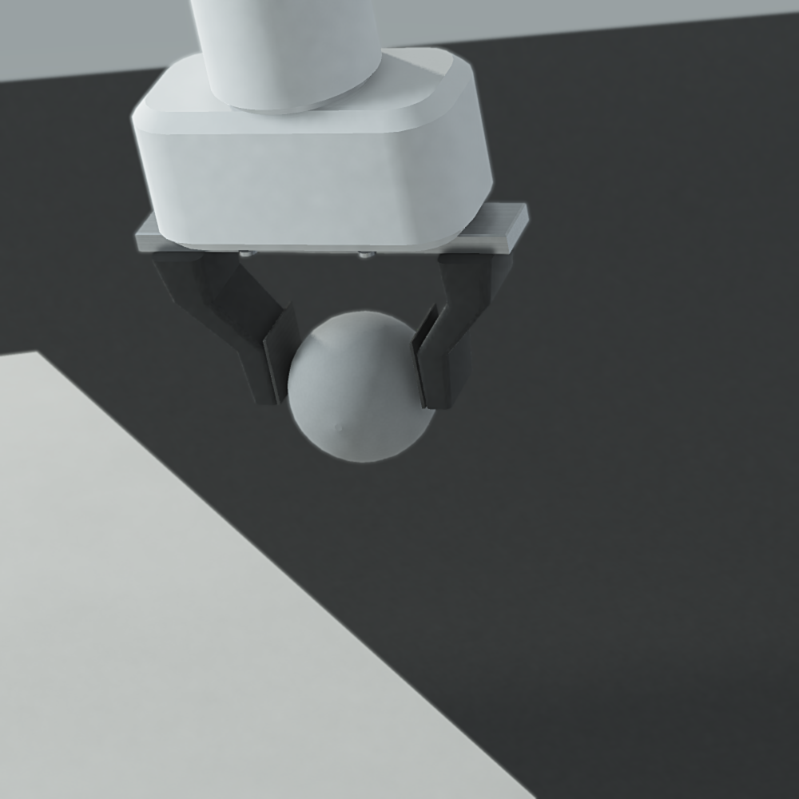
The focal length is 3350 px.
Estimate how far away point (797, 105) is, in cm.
574.0
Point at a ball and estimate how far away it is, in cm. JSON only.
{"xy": [358, 387], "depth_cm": 90.0}
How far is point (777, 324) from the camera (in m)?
4.582
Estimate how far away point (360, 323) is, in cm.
90.9
